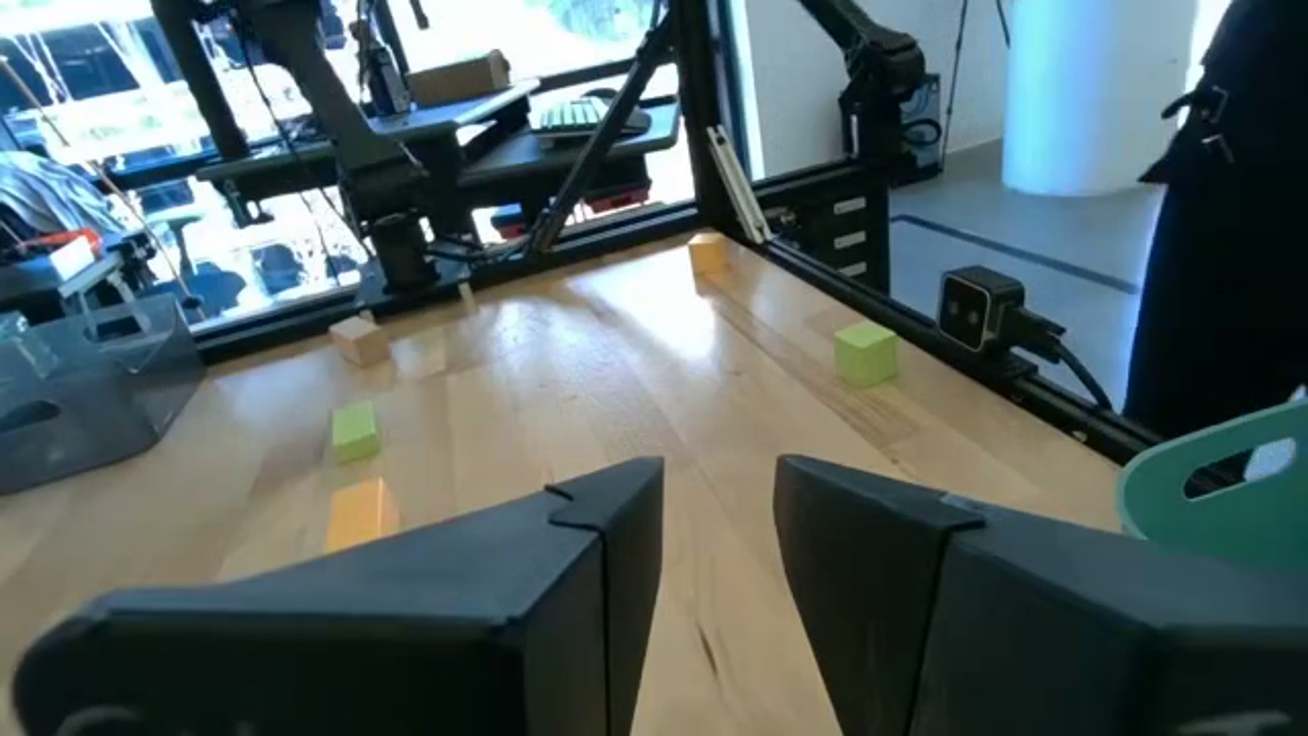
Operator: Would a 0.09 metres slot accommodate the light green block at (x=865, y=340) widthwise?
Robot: yes
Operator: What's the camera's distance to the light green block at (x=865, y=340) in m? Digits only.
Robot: 0.43
